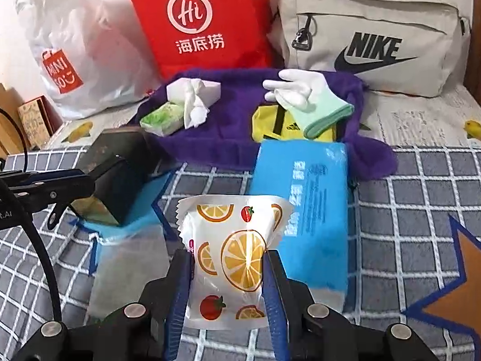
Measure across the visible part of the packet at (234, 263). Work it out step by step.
Physical size ≈ 6.1 cm
Edges: (234, 195), (234, 328)
Apparent size = 328 − 195 = 133 px
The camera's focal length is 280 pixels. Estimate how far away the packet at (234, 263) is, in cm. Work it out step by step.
Depth = focal length × physical size / apparent size = 280 × 6.1 / 133 = 12.8 cm
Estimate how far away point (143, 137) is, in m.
0.352
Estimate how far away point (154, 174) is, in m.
0.373
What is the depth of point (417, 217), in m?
0.239
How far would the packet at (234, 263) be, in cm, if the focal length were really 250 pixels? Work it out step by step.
Depth = focal length × physical size / apparent size = 250 × 6.1 / 133 = 11.5 cm
